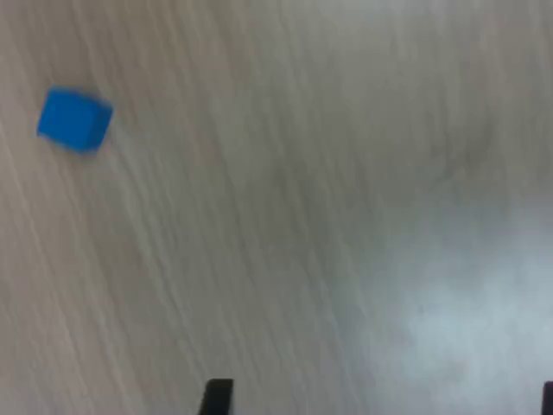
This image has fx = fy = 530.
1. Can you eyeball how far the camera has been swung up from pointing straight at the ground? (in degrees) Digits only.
11
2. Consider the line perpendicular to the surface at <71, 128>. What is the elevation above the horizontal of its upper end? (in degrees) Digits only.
89
